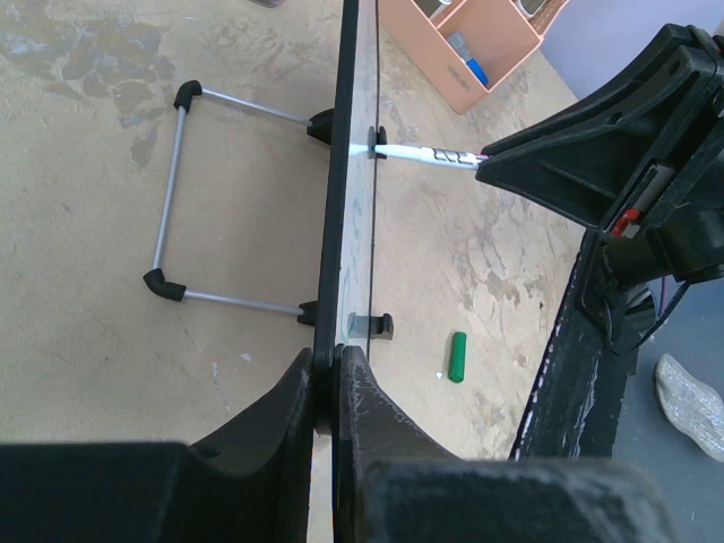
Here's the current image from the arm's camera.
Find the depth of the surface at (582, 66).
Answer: Approximately 731mm.
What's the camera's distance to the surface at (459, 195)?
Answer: Approximately 485mm.
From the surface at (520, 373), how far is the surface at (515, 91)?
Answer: Approximately 364mm.
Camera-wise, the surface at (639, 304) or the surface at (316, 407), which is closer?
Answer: The surface at (316, 407).
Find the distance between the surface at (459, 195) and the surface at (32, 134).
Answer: Approximately 354mm.
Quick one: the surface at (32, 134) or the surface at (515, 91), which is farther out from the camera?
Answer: The surface at (515, 91).
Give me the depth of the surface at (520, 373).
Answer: Approximately 453mm.
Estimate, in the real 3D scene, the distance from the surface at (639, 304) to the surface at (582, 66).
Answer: Approximately 380mm.
